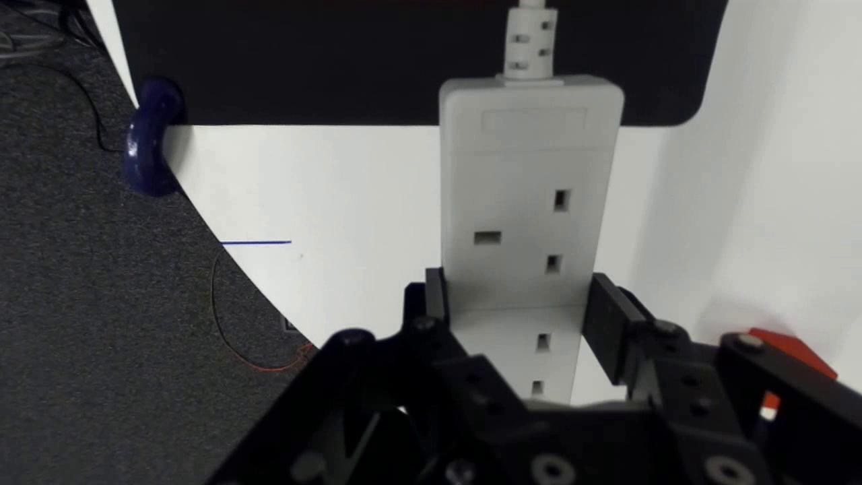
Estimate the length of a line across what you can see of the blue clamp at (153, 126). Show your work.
Physical span ≈ 9.1 cm
Edge pixels: (150, 195), (156, 78)
Span in the image = √((156 − 150)² + (195 − 78)²) = 117 px
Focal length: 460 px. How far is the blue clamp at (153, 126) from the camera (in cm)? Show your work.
Distance from the camera = focal length × physical span / span in the image = 460 × 9.1 / 117 = 35.8 cm
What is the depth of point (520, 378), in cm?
17.0
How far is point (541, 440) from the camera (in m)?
0.07
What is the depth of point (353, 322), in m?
0.45
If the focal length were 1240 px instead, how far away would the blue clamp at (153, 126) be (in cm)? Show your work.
Distance from the camera = focal length × physical span / span in the image = 1240 × 9.1 / 117 = 96.4 cm
